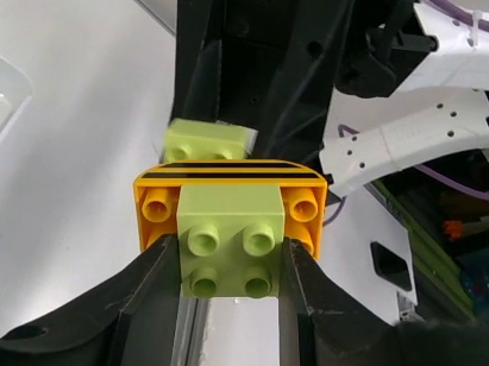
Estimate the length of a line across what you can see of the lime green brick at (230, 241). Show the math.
Actual size ≈ 3.5 cm
Endpoints: (230, 185), (230, 296)
Size in the image = 296 − 185 = 111 px
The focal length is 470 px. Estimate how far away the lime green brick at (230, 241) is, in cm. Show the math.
Depth = focal length × actual size / size in the image = 470 × 3.5 / 111 = 14.8 cm
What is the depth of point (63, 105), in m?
0.505
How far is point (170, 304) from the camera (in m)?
0.131
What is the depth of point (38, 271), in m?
0.413
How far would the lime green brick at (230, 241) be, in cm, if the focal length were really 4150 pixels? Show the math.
Depth = focal length × actual size / size in the image = 4150 × 3.5 / 111 = 130.9 cm
